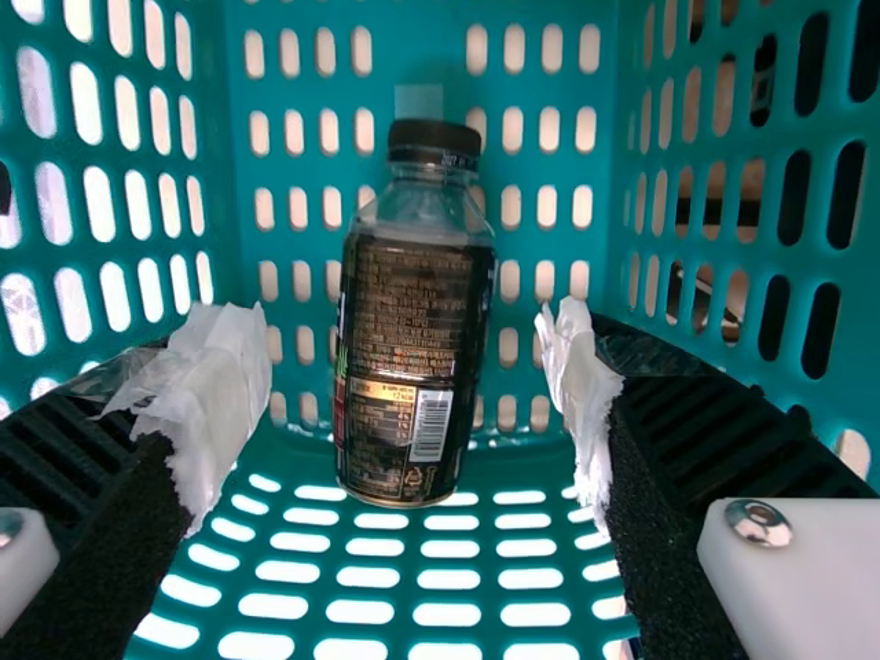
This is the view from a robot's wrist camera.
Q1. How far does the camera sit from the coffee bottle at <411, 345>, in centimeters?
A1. 21.7

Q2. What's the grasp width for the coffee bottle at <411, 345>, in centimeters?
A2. 6.2

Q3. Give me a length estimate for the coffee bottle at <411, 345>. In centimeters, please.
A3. 16.4

